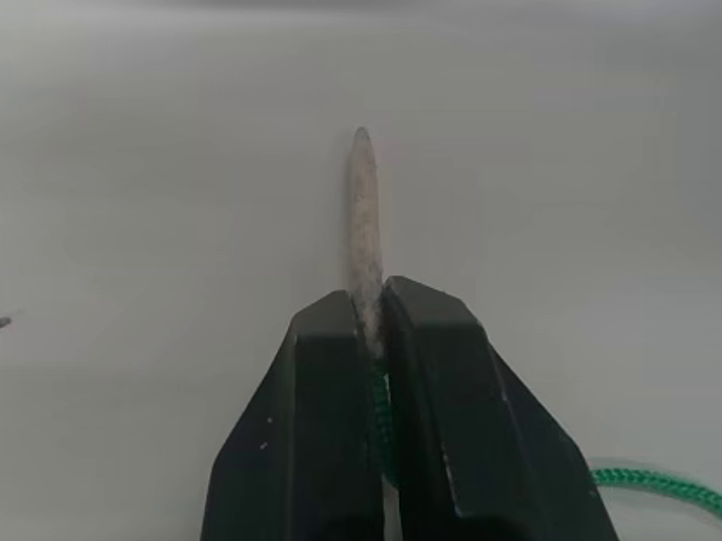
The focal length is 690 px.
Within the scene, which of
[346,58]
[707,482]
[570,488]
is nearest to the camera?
[570,488]

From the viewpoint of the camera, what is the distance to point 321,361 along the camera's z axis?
7.7cm

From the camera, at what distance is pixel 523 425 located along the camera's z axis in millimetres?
70

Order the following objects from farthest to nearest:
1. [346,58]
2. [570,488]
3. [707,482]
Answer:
[346,58], [707,482], [570,488]

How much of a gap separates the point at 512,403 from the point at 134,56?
0.114 m

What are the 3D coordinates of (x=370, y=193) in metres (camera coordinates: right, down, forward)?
(0.001, -0.014, 0.120)

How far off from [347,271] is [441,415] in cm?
4.8

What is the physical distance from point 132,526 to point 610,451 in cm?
6.6

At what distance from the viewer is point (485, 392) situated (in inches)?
2.84

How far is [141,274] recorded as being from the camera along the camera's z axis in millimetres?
112

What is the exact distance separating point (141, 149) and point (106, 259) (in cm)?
2.6

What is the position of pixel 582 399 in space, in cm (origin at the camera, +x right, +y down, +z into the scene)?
(3.2, 1.9, 10.4)

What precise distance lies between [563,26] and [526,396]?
4.32 inches

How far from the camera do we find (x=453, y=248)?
0.117 m

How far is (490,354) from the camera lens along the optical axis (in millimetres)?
78

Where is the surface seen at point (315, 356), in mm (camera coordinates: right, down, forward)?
(-5, 10, 78)

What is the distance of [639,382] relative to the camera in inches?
4.19

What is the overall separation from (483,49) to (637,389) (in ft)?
0.264

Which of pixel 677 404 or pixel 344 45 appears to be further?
pixel 344 45

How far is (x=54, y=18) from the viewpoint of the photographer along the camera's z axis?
15.1 cm

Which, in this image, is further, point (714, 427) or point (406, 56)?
point (406, 56)

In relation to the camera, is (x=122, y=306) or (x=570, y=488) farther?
(x=122, y=306)

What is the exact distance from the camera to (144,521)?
3.56 inches
